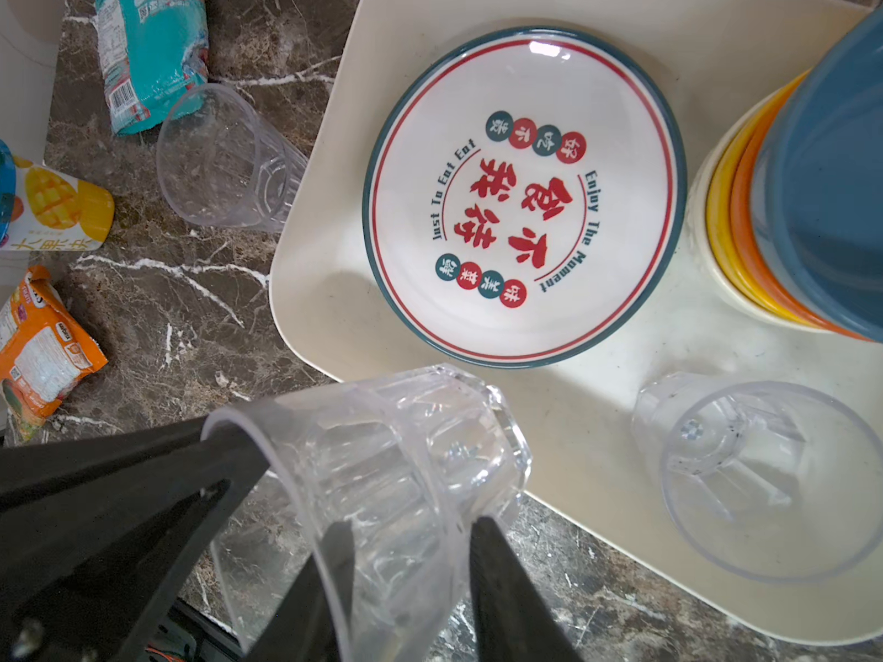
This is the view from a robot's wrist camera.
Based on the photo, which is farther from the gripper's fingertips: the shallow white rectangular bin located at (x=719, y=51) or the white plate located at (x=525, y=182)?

shallow white rectangular bin

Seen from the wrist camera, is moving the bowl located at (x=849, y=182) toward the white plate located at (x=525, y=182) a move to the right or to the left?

left

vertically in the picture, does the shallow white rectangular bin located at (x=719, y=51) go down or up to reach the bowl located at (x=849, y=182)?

down

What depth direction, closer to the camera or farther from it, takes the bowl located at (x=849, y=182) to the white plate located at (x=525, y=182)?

farther

